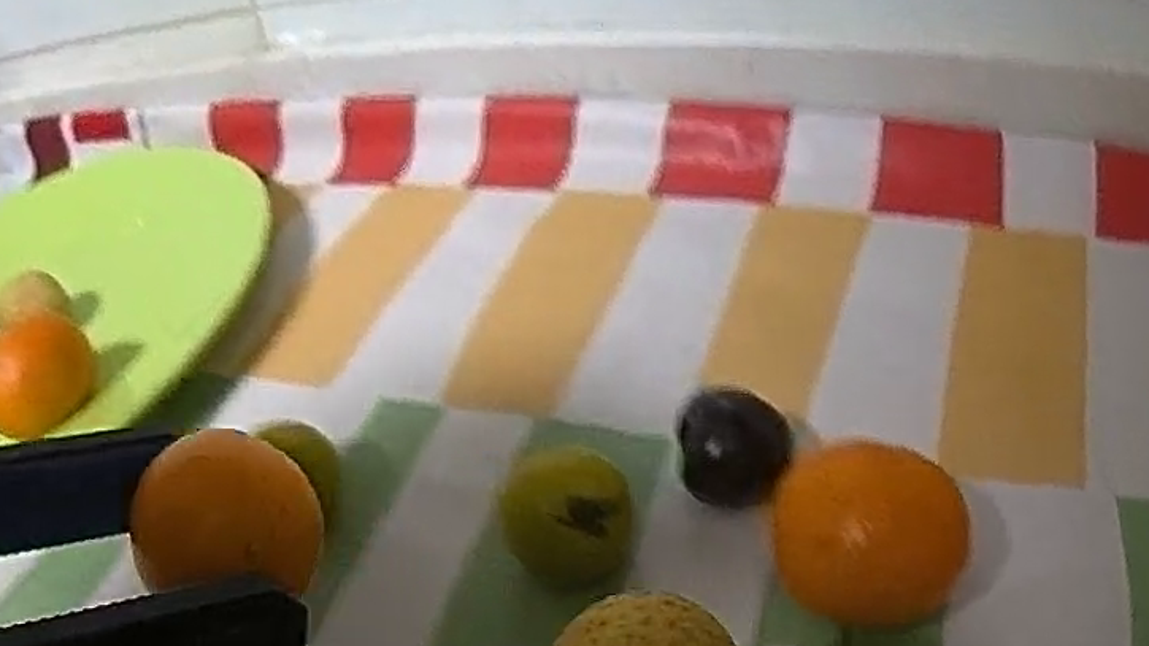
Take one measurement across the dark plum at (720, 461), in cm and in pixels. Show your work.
Physical size ≈ 2.7 cm
Edges: (697, 501), (758, 397)
Size in the image = sqrt((758 - 697)^2 + (501 - 397)^2) = 121 px
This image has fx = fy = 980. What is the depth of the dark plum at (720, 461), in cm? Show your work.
Distance from the camera = focal length * physical size / size in the image = 980 * 2.7 / 121 = 21.9 cm
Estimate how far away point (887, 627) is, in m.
0.195
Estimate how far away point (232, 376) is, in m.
0.281
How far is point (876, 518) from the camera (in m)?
0.177
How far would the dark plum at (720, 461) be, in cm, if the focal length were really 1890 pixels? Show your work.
Distance from the camera = focal length * physical size / size in the image = 1890 * 2.7 / 121 = 42.2 cm
